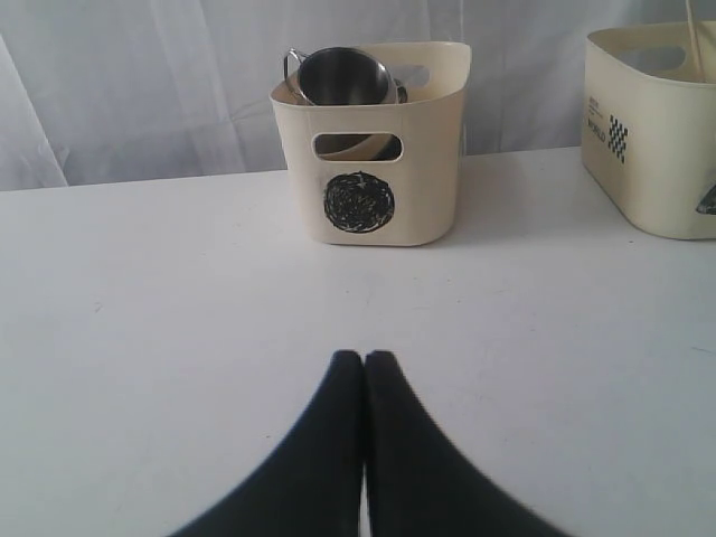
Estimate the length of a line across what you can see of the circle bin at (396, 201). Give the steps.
True size ≈ 15.7 cm
Opposite edges: (282, 144), (459, 144)
Size in the image = 459 - 282 = 177 px
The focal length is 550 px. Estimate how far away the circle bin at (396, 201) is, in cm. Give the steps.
Distance from the camera = focal length · true size / size in the image = 550 · 15.7 / 177 = 48.8 cm
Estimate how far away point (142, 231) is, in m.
0.61
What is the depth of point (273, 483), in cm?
7.0
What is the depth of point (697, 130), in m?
0.42
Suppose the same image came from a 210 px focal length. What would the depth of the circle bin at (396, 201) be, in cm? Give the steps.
Distance from the camera = focal length · true size / size in the image = 210 · 15.7 / 177 = 18.6 cm
